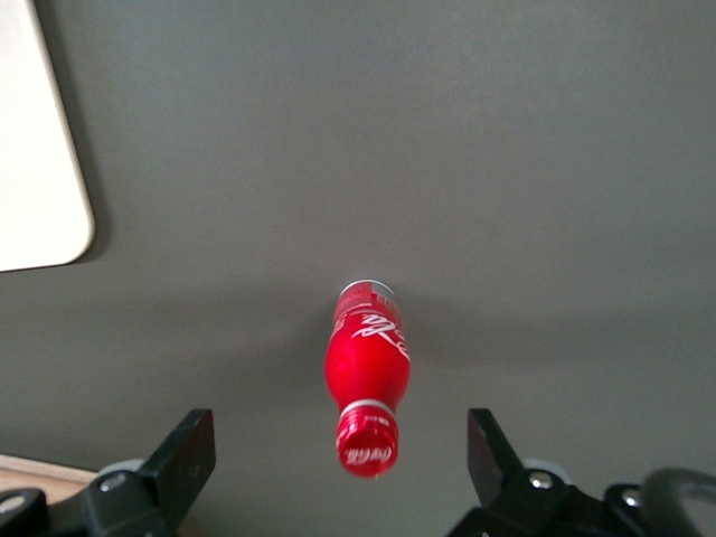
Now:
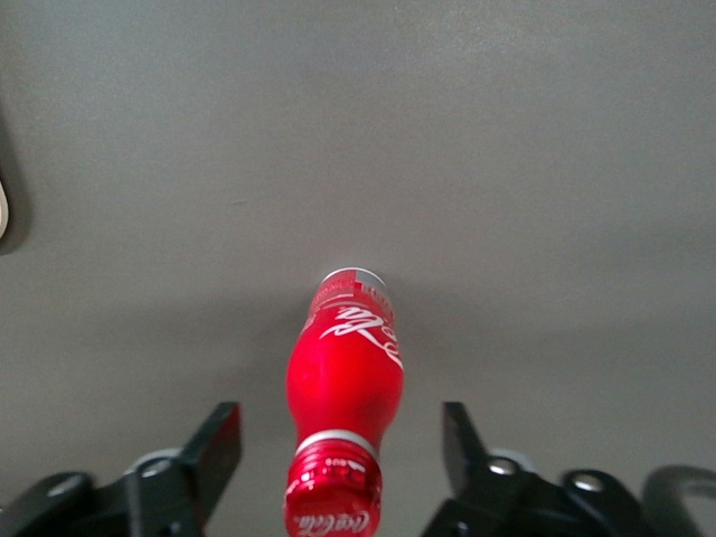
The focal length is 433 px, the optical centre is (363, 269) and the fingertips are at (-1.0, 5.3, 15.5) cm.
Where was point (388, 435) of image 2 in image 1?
[401, 406]
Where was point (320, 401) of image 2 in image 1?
[354, 381]
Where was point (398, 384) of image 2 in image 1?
[407, 371]
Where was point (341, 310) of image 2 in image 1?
[364, 317]
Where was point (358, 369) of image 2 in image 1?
[379, 361]
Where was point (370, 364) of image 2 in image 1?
[388, 357]
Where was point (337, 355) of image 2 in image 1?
[364, 350]
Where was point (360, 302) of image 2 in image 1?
[378, 310]
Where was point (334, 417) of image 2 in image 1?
[365, 392]
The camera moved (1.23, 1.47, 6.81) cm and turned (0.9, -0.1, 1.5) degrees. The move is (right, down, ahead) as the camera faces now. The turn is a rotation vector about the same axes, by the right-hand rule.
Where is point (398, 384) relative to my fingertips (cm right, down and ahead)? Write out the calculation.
In image 1: (407, 371)
Lens distortion: small
Without the rotation = (407, 371) rotated by (-0.9, 0.1, -1.5) degrees = (411, 377)
Disparity in x = 411 − 398 = 13 px
Pixels from centre = 411 − 363 = 48 px
Depth = (focal length × move right − pixels from centre × move ahead) / disparity = (433 × 1.23 − 48 × 6.81) / 13 = (532.59 − 326.88) / 13 = 205.71 / 13 = 15.8 cm
Right of the camera = (x − centre x) × depth / focal length = (398 − 363) × 15.8 / 433 = 1.3 cm
Down from the camera = (y − centre y) × depth / focal length = (384 − 269) × 15.8 / 433 = 4.2 cm
Offset = (right, down, depth) − fingertips = (1.3, 4.2, 15.8) − (-1.0, 5.3, 15.5) = (2.3, -1.1, 0.3) cm
Would closing now pinch that exact spot? maybe
